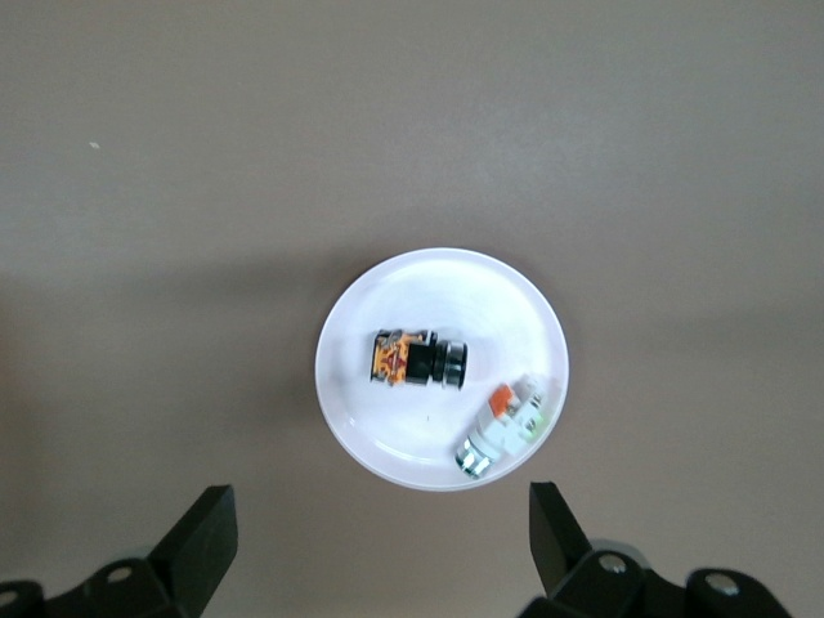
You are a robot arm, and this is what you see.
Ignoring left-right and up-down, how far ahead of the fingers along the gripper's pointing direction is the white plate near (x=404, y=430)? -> Roughly 221 millimetres ahead of the tips.
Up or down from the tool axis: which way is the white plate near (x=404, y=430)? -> Go down.
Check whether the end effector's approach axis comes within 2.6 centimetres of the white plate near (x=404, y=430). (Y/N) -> N.
